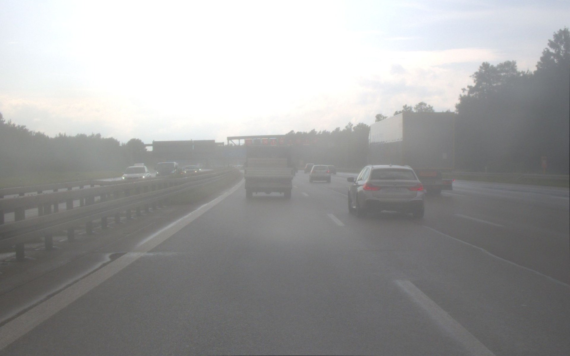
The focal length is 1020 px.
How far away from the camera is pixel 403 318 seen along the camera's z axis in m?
10.2

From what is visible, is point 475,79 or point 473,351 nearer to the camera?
point 473,351

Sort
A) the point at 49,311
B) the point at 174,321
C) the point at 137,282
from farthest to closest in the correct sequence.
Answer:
1. the point at 137,282
2. the point at 49,311
3. the point at 174,321

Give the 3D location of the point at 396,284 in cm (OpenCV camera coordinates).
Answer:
(141, 136, 1265)

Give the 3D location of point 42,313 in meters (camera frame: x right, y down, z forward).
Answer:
(-2.43, 1.39, 10.26)

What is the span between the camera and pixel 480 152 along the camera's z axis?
4798cm

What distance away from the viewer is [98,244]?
18.9 meters

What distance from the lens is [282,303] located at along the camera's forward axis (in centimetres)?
1105

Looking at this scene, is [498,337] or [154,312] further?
[154,312]

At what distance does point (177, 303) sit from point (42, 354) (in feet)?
9.90

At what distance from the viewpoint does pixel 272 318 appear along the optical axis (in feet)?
33.2

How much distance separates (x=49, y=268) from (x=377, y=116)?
114ft

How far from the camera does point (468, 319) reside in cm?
995

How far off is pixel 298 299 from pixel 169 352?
3115 millimetres

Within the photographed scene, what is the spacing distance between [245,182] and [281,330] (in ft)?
107

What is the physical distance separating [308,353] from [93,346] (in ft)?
5.91

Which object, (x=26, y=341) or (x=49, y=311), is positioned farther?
(x=49, y=311)

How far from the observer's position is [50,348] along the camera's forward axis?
8.37m

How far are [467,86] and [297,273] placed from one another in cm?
3554

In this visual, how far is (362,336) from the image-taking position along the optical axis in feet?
29.4

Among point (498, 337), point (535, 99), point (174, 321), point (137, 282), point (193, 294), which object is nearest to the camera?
point (498, 337)

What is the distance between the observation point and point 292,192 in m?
42.1

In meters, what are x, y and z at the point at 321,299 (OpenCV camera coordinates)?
(0.44, 1.40, 11.46)
